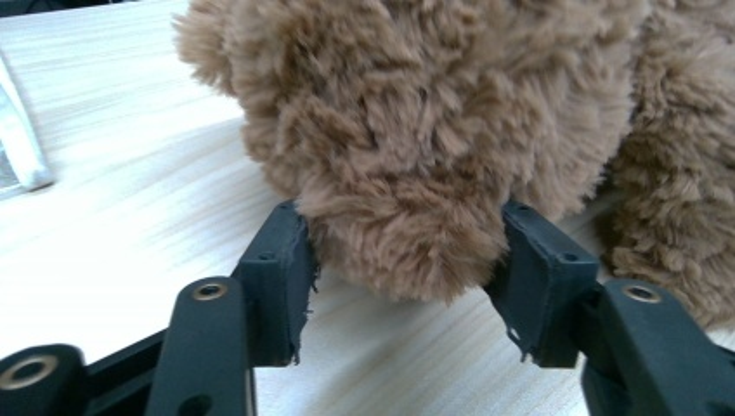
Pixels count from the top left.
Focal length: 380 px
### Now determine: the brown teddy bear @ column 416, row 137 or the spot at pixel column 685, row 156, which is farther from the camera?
The spot at pixel column 685, row 156

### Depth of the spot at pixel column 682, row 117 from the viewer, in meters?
0.12 meters

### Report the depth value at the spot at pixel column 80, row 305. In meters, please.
0.14 meters

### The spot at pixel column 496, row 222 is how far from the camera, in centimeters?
8 centimeters

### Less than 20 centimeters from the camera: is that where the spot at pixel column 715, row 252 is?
Yes

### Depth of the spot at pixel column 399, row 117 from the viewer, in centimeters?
8 centimeters

